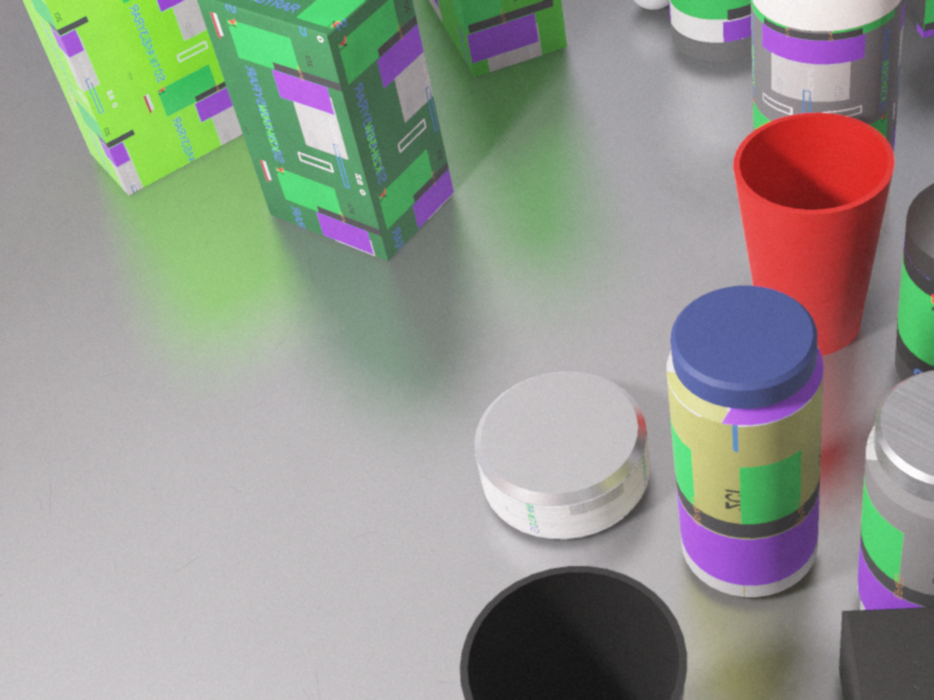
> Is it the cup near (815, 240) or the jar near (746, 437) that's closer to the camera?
The jar.
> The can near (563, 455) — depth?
69.4 cm.
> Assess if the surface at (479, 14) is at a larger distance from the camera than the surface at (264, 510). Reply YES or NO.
YES.
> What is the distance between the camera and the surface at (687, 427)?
59.1 cm.
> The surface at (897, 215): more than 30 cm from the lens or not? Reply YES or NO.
YES.
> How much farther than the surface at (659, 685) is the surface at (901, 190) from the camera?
26.1 cm.
